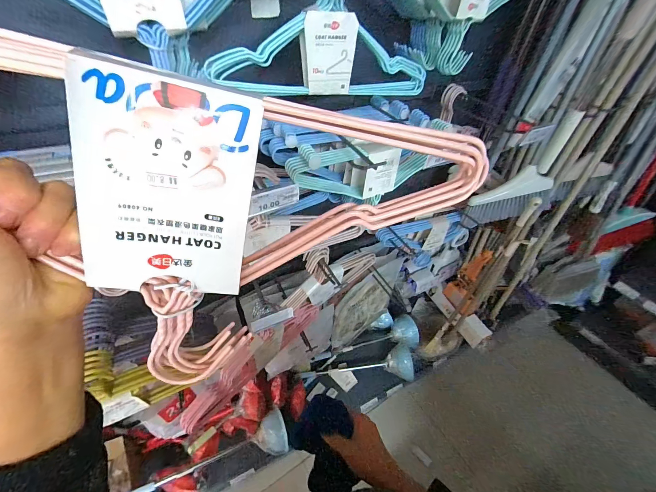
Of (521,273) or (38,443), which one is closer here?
(38,443)

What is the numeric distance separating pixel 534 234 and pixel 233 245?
1207mm

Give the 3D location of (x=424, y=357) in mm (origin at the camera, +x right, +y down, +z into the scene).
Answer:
(459, 532, 1375)

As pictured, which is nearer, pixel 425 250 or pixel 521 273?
pixel 425 250

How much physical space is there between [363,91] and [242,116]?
536mm

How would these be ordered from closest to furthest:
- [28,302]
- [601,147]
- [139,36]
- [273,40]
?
1. [28,302]
2. [139,36]
3. [273,40]
4. [601,147]

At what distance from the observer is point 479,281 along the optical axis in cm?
118.7

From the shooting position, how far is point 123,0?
1.218ft

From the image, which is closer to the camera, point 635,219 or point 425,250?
point 425,250

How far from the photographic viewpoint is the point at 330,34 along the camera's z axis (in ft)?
1.618

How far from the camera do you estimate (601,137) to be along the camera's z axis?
0.848 metres

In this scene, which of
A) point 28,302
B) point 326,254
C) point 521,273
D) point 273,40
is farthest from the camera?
point 521,273

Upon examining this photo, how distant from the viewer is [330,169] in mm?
716

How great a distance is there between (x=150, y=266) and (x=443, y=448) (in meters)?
1.552

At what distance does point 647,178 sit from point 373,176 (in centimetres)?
143.5

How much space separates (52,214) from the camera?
0.169 metres

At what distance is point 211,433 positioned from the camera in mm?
1073

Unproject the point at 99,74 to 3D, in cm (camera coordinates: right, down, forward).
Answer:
(-11.2, -8.4, 14.2)

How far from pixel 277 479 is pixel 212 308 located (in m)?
0.743

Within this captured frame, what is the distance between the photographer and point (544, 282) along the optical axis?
1360 mm

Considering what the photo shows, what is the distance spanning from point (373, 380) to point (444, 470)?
0.462m

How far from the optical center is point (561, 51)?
681 mm

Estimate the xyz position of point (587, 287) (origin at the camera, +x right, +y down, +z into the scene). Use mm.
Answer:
(1289, 208, 1440)
